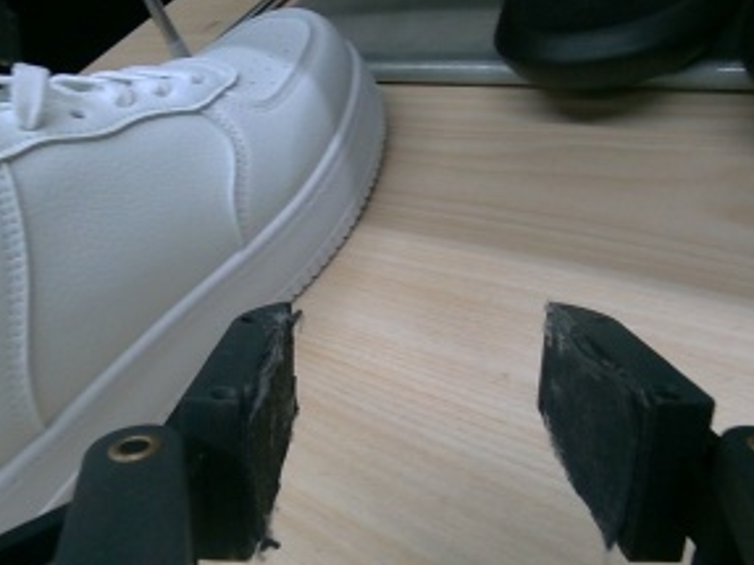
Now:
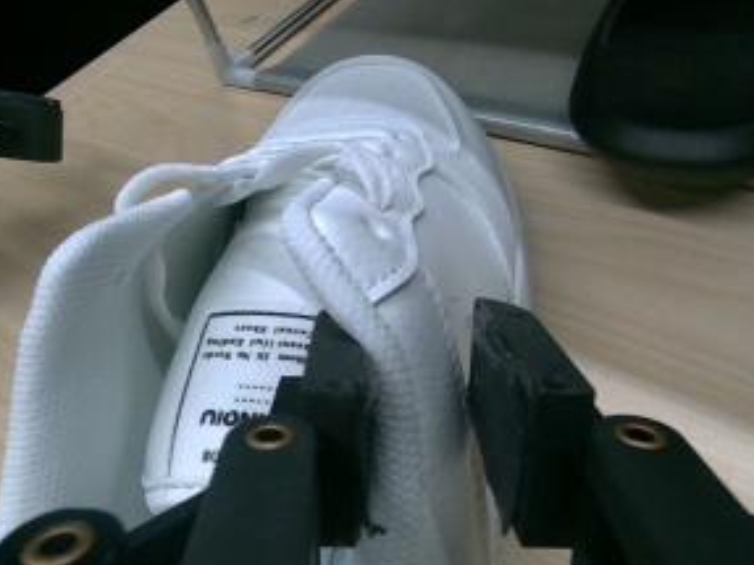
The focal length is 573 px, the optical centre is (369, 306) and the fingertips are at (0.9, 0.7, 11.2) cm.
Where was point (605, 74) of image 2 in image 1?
out of view
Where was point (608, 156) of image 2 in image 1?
[530, 72]
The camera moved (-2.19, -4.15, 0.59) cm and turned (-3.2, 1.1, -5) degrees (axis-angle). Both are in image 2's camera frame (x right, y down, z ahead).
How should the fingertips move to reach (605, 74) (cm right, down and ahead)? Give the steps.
Same point in image 1: out of view, so can't triangulate
Depth by eye ≈ 21.6 cm
Right of the camera = (x - centre x) · depth / focal length = (605 - 369) · 21.6 / 573 = 8.9 cm
Down from the camera = (y - centre y) · depth / focal length = (74 - 306) · 21.6 / 573 = -8.7 cm
From the fingertips = (right, down, depth) - fingertips = (8.9, -8.7, 21.6) - (0.9, 0.7, 11.2) = (8.0, -9.4, 10.4) cm
Is that point where the fingertips would close? no
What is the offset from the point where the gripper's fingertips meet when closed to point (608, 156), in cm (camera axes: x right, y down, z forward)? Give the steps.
Same point in image 1: (530, 72)
Lens distortion: small
Without the rotation = (530, 72) rotated by (3.2, -1.1, 5) degrees = (543, 50)
Disparity in y = 50 - 156 = -106 px
Pixels from centre = 50 - 306 = -256 px
Depth = (focal length · move down - pixels from centre · move ahead) / disparity = (573 · (-4.15) - (-256) · 0.59) / (-106) = (-2377.95 - (-151.04)) / (-106) = -2226.91 / (-106) = 21.0 cm
Right of the camera = (x - centre x) · depth / focal length = (608 - 369) · 21.0 / 573 = 8.8 cm
Down from the camera = (y - centre y) · depth / focal length = (156 - 306) · 21.0 / 573 = -5.5 cm
From the fingertips = (right, down, depth) - fingertips = (8.8, -5.5, 21.0) - (0.9, 0.7, 11.2) = (7.9, -6.2, 9.8) cm
Is that point where the fingertips would close? no
